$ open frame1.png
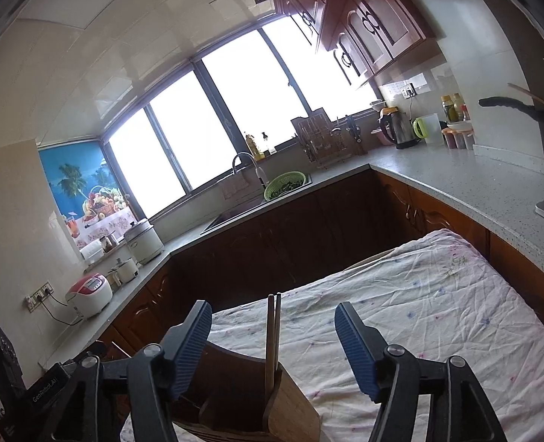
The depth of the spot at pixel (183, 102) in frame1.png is 1.91 m.
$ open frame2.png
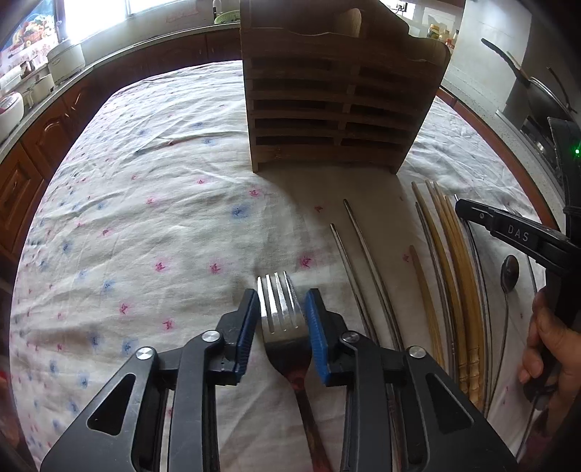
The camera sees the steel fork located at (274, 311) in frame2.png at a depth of 0.12 m.
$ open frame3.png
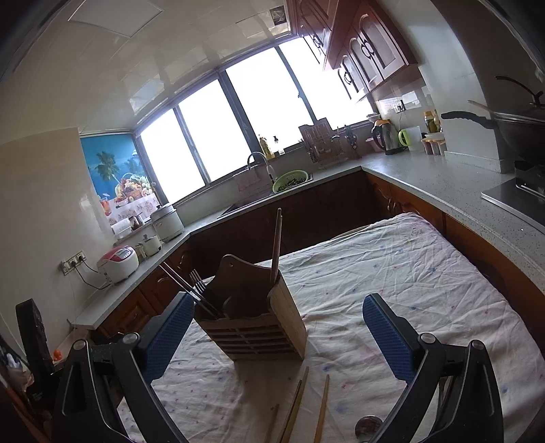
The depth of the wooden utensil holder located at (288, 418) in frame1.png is 0.15 m.
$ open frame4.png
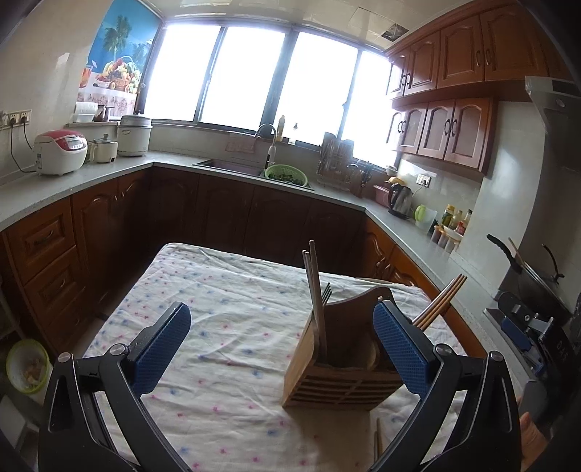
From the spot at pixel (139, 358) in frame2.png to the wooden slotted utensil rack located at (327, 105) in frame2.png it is 0.18 m.
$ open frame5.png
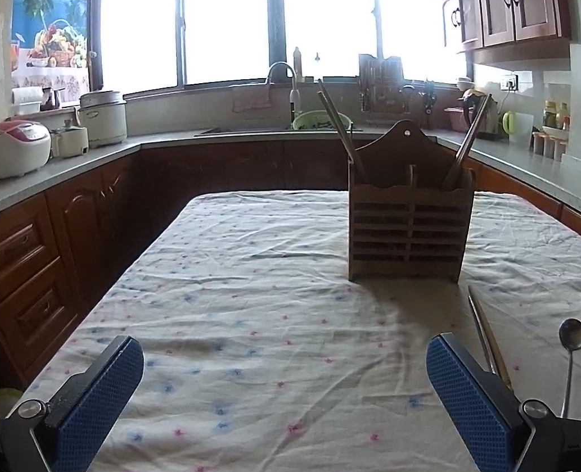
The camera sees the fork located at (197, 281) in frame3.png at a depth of 0.34 m.
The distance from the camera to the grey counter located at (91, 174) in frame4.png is 0.76 m.
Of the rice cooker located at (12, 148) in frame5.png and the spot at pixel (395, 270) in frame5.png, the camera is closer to the spot at pixel (395, 270) in frame5.png.
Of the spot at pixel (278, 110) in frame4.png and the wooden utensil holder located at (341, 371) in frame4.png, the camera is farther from the spot at pixel (278, 110) in frame4.png.
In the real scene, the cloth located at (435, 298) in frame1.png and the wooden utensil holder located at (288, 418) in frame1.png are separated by 0.30 m, point to point.
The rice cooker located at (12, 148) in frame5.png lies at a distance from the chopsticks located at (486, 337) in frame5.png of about 1.38 m.
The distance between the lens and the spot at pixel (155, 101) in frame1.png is 1.92 m.
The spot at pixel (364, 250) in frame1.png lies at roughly 1.34 m from the camera.
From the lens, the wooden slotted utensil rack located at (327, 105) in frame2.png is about 0.13 m away.
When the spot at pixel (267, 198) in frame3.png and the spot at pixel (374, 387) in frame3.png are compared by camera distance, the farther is the spot at pixel (267, 198) in frame3.png.
